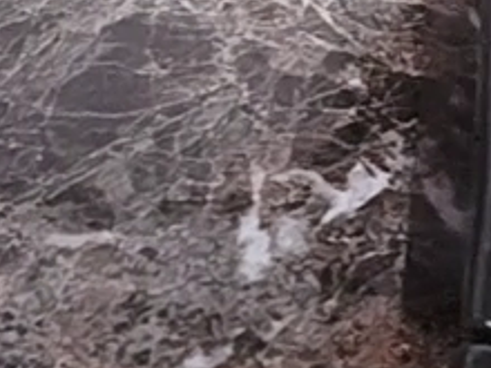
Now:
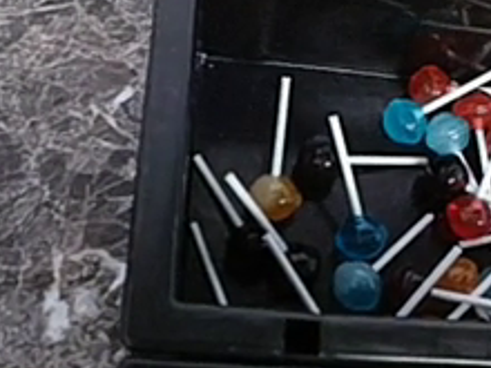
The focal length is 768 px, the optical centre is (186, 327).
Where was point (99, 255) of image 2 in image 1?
[310, 178]
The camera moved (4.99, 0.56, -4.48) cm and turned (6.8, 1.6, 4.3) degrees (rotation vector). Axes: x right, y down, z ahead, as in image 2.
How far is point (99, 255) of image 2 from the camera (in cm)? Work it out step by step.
Match in image 1: (310, 178)
Lens distortion: small
Corrected for the turn = (310, 178) rotated by (-6.8, -1.6, -4.3) degrees = (278, 263)
Disparity in x = 278 − 99 = 179 px
Pixels from centre = 278 − 186 = 92 px
Depth = (focal length × move right − pixels from centre × move ahead) / disparity = (768 × 4.99 − 92 × (-4.48)) / 179 = (3832.32 − (-412.16)) / 179 = 4244.48 / 179 = 23.7 cm
